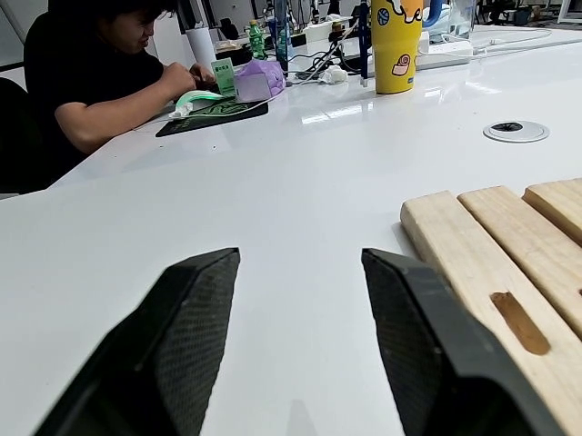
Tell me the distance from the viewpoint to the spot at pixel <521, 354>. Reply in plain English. The range from the camera to the spot at pixel <521, 354> is 10.5 centimeters.
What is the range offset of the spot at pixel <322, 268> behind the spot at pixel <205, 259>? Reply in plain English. Seen from the camera, the spot at pixel <322, 268> lies further off than the spot at pixel <205, 259> by about 11.0 centimeters.
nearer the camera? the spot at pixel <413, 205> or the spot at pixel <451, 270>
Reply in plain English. In this photo, of the spot at pixel <413, 205> and the spot at pixel <451, 270>, the one closer to the camera is the spot at pixel <451, 270>.
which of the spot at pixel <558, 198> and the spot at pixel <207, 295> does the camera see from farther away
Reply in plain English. Comparing how far the spot at pixel <558, 198> and the spot at pixel <207, 295> are from the camera, the farther is the spot at pixel <558, 198>.
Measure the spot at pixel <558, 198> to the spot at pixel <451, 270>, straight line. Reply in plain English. Measured point to point, the spot at pixel <558, 198> and the spot at pixel <451, 270> are 9.0 centimeters apart.
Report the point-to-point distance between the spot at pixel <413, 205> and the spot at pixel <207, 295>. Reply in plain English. The actual distance between the spot at pixel <413, 205> and the spot at pixel <207, 295> is close to 16.1 centimeters.
